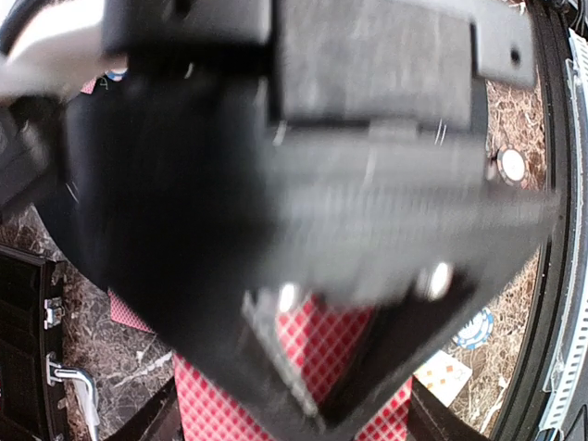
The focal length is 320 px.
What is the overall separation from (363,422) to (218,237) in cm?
6.3

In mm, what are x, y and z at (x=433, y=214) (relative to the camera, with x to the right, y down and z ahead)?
(15, -1, 33)

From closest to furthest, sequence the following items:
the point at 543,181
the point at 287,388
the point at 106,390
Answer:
the point at 287,388
the point at 106,390
the point at 543,181

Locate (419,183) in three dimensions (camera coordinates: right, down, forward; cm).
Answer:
(1.3, -0.4, 3.2)

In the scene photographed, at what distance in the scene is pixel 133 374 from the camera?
0.23 m

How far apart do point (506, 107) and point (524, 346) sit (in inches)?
9.53

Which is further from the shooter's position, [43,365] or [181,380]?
[43,365]

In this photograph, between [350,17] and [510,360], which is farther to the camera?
[510,360]

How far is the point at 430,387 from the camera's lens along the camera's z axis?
241 millimetres

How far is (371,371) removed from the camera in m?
0.06

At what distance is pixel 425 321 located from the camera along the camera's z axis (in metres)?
0.05

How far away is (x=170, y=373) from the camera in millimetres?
235

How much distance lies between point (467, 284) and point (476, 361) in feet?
0.90

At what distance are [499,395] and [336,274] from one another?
33.9 cm

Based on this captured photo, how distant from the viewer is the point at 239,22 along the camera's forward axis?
2.8cm

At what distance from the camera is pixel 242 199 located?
2.9 centimetres

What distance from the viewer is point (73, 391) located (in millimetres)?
228

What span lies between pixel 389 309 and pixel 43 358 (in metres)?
0.29

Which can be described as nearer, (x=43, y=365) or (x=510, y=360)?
(x=43, y=365)

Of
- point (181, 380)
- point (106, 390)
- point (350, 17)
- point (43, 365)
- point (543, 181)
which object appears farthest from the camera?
point (543, 181)

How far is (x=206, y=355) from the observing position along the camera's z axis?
3.7 cm

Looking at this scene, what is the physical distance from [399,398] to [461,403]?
0.812 feet

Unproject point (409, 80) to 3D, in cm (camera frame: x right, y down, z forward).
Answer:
(1.4, -1.6, 3.3)
